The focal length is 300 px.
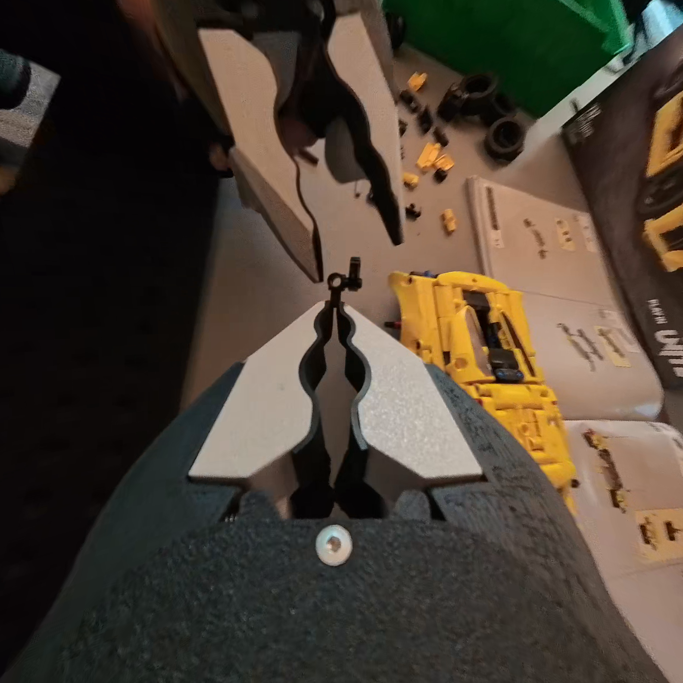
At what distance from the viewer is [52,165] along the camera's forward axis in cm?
17.0

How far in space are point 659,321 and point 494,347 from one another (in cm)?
28.6

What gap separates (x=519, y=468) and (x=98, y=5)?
0.987 ft

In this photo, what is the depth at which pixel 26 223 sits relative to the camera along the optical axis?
0.157 meters

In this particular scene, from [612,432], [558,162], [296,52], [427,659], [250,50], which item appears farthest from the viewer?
[558,162]

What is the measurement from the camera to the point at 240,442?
0.071 meters

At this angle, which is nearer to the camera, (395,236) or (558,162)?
(395,236)

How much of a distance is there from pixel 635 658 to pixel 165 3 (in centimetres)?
20.6

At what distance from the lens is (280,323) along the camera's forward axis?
0.720 feet

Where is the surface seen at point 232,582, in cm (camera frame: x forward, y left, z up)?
(4.6, 1.7, -3.6)

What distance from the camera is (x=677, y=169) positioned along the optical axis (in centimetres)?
33.2

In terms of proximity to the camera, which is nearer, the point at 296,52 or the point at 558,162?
the point at 296,52

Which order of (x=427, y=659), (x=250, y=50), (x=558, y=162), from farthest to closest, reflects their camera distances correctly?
1. (x=558, y=162)
2. (x=250, y=50)
3. (x=427, y=659)

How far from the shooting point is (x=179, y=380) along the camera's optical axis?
17.7 centimetres

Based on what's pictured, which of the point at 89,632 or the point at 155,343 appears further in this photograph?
the point at 155,343

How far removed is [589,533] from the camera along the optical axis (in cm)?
25.3

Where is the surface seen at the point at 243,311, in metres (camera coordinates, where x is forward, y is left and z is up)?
(0.212, 0.069, 0.022)

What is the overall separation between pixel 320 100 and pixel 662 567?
1.481 feet

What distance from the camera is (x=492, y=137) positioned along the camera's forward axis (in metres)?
0.358

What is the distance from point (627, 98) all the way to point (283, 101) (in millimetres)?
468

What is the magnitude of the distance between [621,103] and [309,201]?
1.419 ft

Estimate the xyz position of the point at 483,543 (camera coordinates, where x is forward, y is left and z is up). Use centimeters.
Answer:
(5.0, -2.3, -3.3)

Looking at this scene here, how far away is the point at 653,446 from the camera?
0.283 meters
